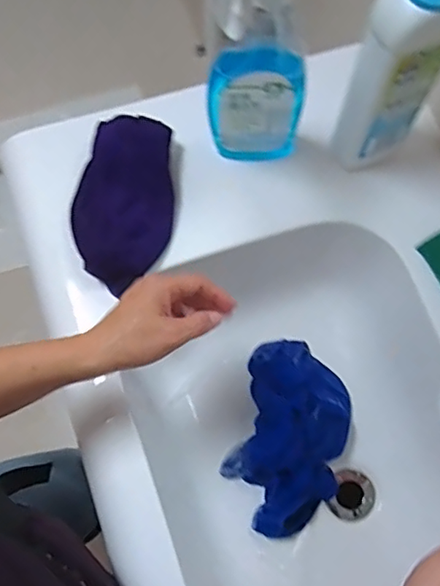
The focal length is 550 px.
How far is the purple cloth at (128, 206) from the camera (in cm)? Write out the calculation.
Endpoints: (119, 115), (119, 297)
Actual size ≈ 19.2 cm
Apparent size = 297 - 115 = 182 px
Distance from the camera = focal length * actual size / apparent size = 550 * 19.2 / 182 = 58.0 cm
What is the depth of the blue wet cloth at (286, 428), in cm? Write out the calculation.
Endpoints: (306, 344), (256, 532)
Actual size ≈ 23.0 cm
Apparent size = sqrt((306 - 256)^2 + (532 - 344)^2) = 195 px
Distance from the camera = focal length * actual size / apparent size = 550 * 23.0 / 195 = 64.9 cm
